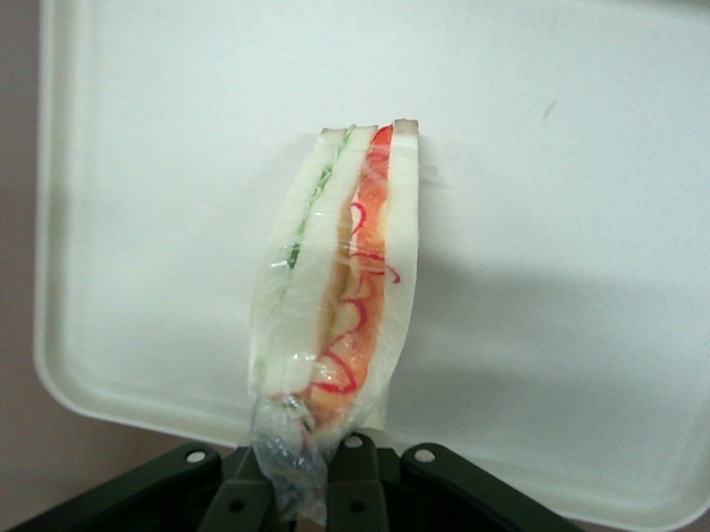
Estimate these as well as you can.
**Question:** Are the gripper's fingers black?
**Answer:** Yes, the gripper's fingers are black.

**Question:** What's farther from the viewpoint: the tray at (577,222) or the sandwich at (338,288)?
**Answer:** the tray

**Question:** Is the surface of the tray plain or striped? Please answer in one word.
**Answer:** Plain

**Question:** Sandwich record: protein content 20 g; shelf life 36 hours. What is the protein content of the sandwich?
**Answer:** 20 g

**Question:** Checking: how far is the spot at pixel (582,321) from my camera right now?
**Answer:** about 0.227 meters

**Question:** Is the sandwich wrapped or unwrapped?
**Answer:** The sandwich is wrapped in clear plastic.

